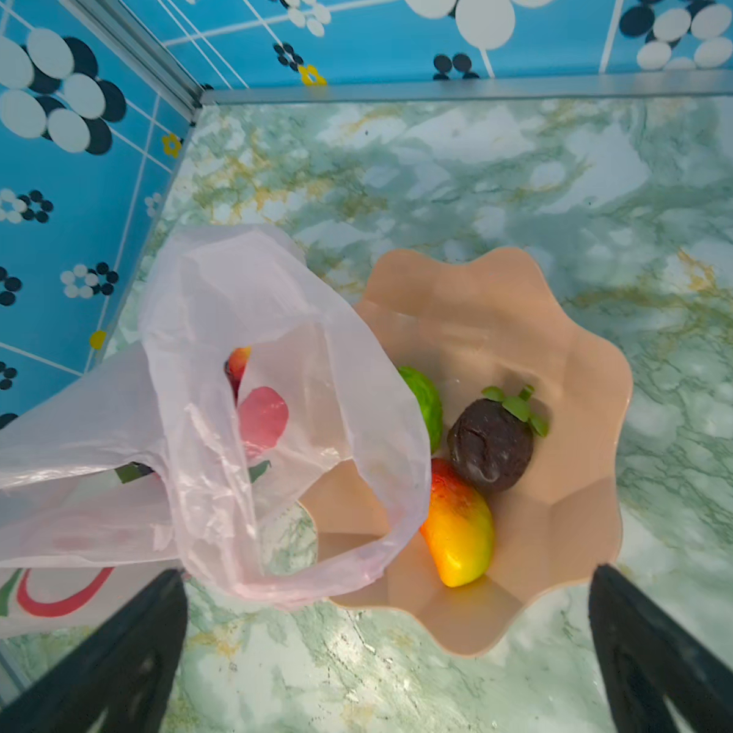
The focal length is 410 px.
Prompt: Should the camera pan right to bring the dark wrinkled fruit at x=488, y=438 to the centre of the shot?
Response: yes

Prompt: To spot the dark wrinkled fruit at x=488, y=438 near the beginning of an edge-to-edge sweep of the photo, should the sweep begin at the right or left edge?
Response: right

